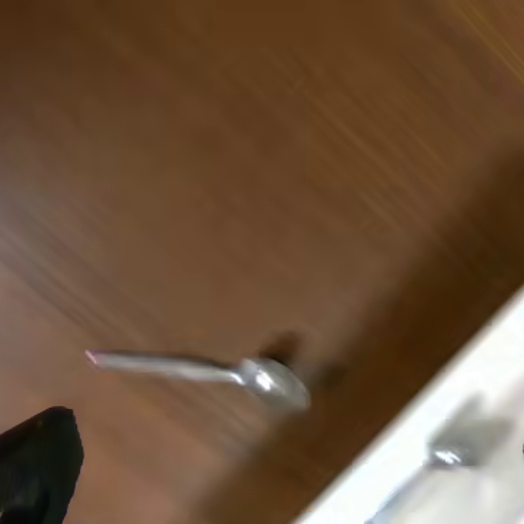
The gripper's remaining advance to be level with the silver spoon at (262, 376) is 16 centimeters.
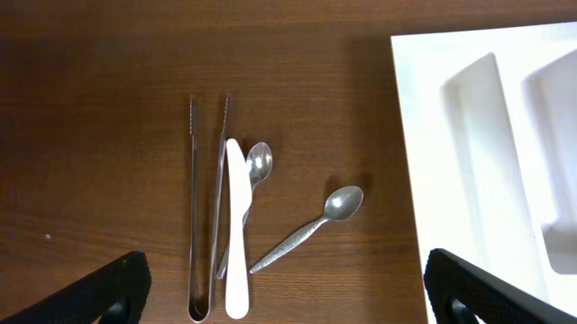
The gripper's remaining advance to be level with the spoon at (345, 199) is 16 centimeters.
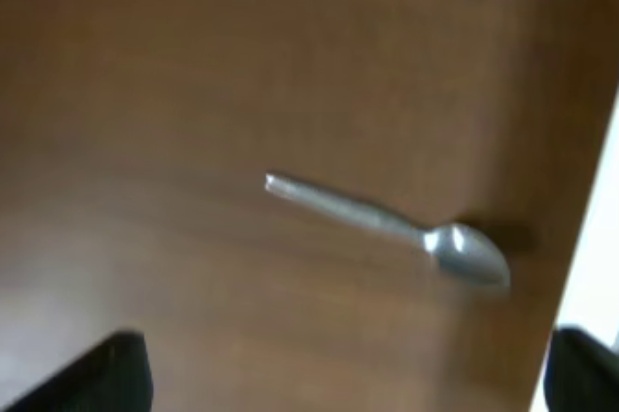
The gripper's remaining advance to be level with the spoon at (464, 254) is 19 centimeters.
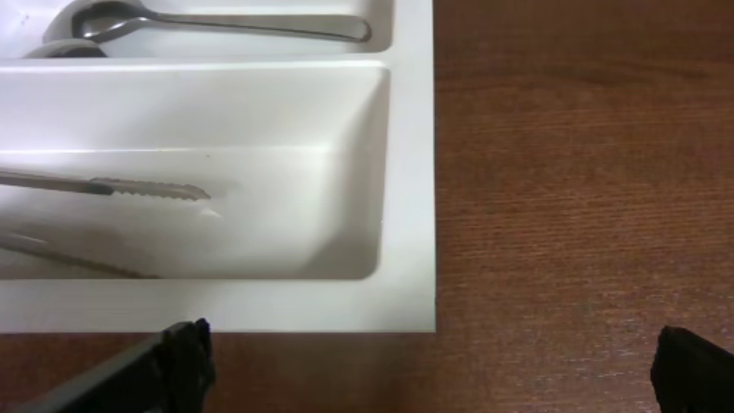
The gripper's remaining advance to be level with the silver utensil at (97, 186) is 13 centimeters.
